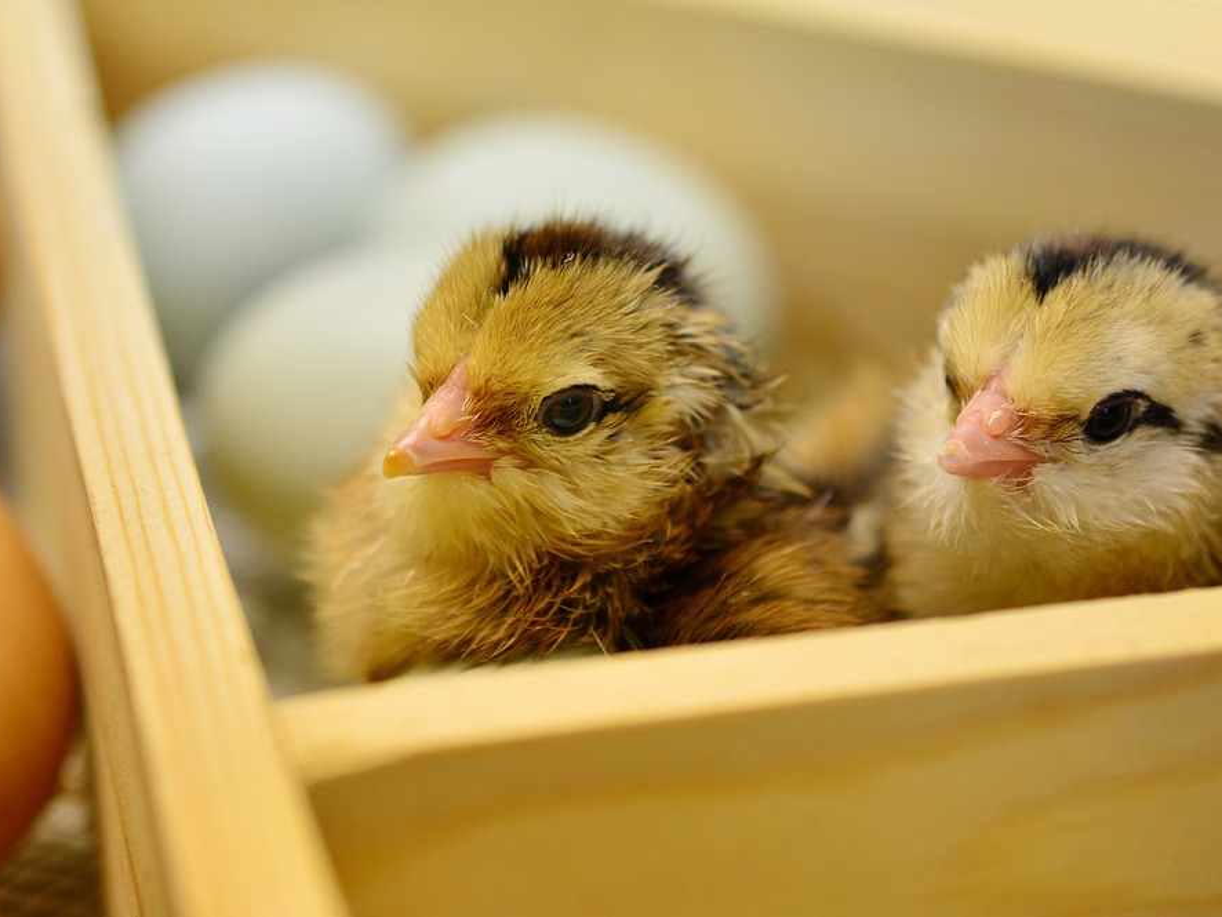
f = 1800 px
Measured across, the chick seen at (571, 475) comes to 4.3 cm.
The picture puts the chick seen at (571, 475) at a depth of 16.3 cm.
